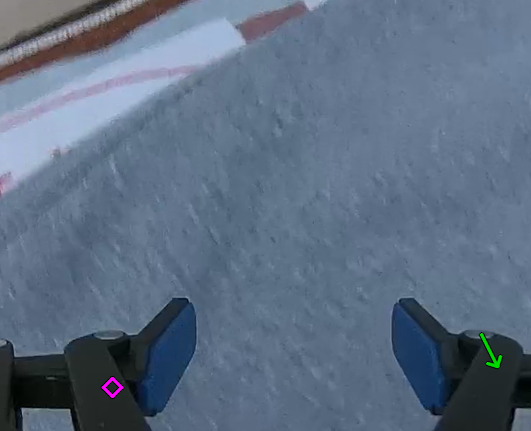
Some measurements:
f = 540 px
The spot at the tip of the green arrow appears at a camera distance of 8.8 centimetres.
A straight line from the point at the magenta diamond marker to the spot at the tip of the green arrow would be 6.8 centimetres long.
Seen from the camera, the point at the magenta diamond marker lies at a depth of 8.5 centimetres.
